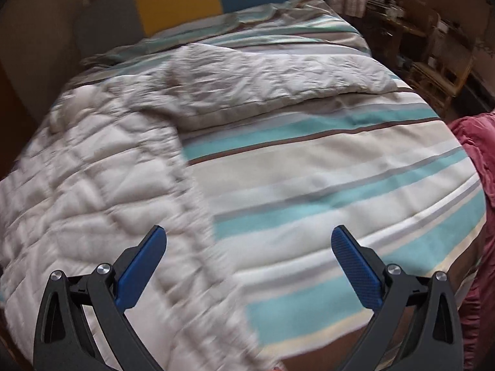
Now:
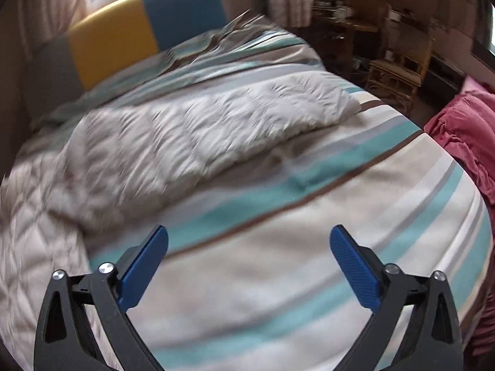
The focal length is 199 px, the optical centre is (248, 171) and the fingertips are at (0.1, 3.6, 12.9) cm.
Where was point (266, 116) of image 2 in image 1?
[334, 75]
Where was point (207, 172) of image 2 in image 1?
[297, 98]
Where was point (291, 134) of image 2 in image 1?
[350, 90]
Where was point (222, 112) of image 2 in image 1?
[301, 66]
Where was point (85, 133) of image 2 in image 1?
[190, 56]
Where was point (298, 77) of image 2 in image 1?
[354, 57]
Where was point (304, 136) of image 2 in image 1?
[357, 95]
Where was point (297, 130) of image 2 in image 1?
[354, 89]
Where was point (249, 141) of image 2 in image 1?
[323, 87]
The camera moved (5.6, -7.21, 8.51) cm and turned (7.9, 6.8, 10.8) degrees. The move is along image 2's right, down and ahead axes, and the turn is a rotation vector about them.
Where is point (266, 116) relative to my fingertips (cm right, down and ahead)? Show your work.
In image 1: (334, 75)
Lens distortion: too large to triangulate
Depth ~ 22.9 cm
Right of the camera ~ 2.1 cm
Down from the camera ~ -6.5 cm
Offset = (right, down, depth) - fingertips = (2.1, -6.5, 22.9) - (0.1, 3.6, 12.9) = (2.0, -10.1, 10.0) cm
Is that point where the fingertips would close? no
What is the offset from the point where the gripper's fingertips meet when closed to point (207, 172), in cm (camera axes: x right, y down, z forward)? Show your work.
In image 1: (297, 98)
Lens distortion: small
Corrected for the turn = (297, 98) rotated by (-7.9, -6.8, -10.8) degrees = (260, 124)
Disparity in x = 260 - 207 = 53 px
Pixels from centre = 260 - 248 = 12 px
Depth = (focal length * move right - pixels from centre * move ahead) / disparity = (199 * 5.6 - 12 * 8.51) / 53 = (1114.4 - 102.12) / 53 = 1012.28 / 53 = 19.1 cm
Right of the camera = (x - centre x) * depth / focal length = (207 - 248) * 19.1 / 199 = -3.9 cm
Down from the camera = (y - centre y) * depth / focal length = (172 - 171) * 19.1 / 199 = 0.1 cm
Offset = (right, down, depth) - fingertips = (-3.9, 0.1, 19.1) - (0.1, 3.6, 12.9) = (-4.0, -3.5, 6.2) cm
Is that point where the fingertips would close? no
